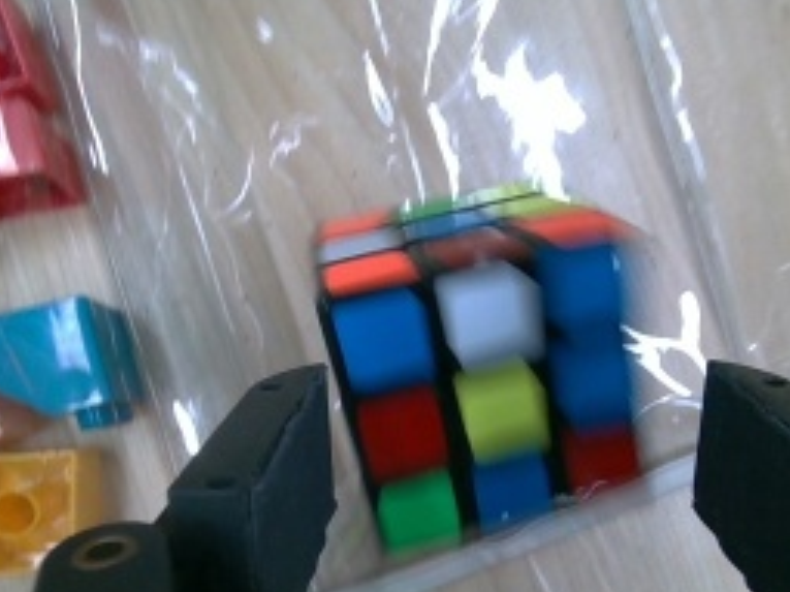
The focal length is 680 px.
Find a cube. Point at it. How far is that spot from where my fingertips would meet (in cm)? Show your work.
Where the fingertips would meet: pixel (514, 402), depth ≈ 11.2 cm
Cube: pixel (20, 497), depth ≈ 18.1 cm
Forward = object depth - fingertip depth = 18.1 - 11.2 = 6.9 cm
Right of the fingertips ≈ -12.8 cm
Down from the fingertips ≈ 3.0 cm
Straight-line distance = sqrt(forward^2 + right^2 + down^2) = sqrt(6.9^2 + (-12.8)^2 + 3.0^2) = 14.8 cm
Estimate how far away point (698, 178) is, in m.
0.247
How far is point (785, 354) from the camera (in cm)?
25.1
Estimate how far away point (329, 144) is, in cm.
22.0
